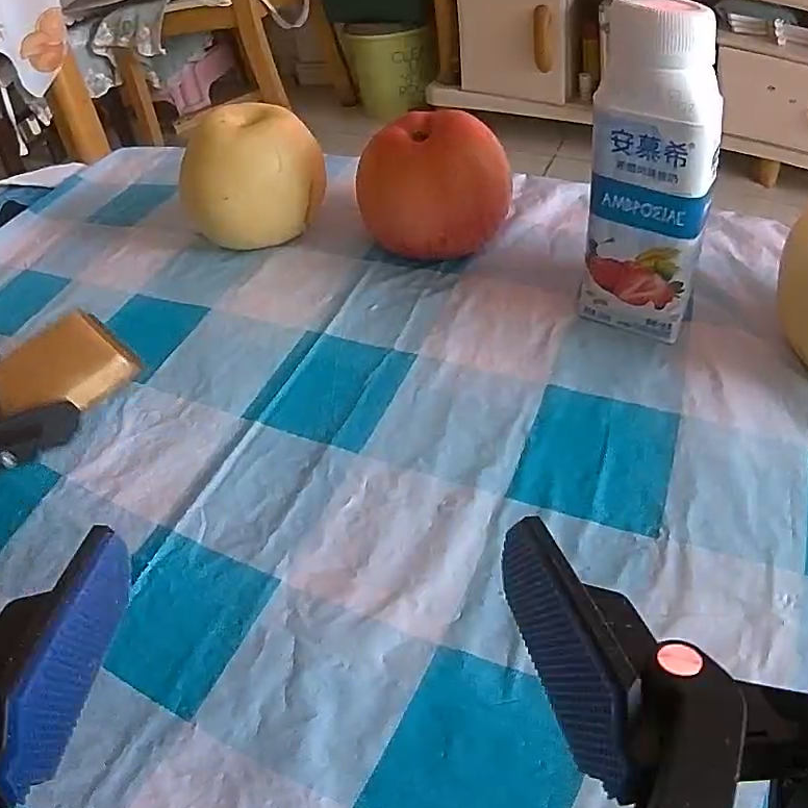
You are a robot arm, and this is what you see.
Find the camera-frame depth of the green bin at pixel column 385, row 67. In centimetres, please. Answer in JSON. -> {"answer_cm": 140.1}
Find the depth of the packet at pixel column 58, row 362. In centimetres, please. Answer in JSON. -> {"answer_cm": 24.3}
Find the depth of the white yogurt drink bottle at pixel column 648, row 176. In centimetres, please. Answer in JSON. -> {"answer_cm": 20.0}
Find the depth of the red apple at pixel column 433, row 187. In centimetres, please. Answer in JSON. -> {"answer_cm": 27.5}
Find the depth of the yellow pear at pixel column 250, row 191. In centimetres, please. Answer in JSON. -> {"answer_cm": 30.9}
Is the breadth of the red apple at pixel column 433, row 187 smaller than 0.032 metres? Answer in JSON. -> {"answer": false}
